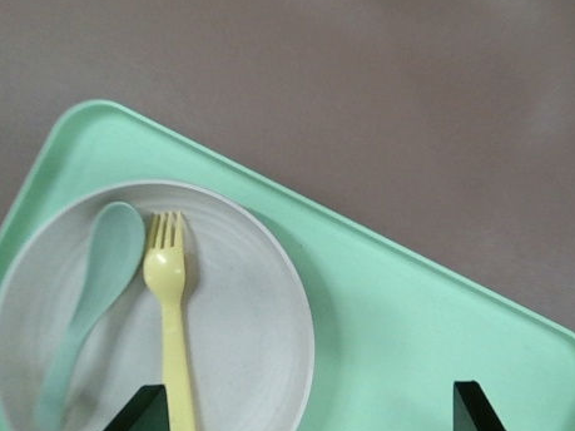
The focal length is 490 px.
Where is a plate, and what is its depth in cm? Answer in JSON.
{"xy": [247, 311], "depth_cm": 29.7}
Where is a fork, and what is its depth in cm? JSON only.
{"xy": [163, 261], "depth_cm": 28.7}
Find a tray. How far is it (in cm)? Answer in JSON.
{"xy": [406, 327], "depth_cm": 29.5}
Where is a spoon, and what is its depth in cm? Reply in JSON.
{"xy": [119, 229], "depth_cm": 29.0}
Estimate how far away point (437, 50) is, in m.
0.310
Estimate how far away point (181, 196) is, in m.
0.291
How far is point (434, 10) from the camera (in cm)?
31.2
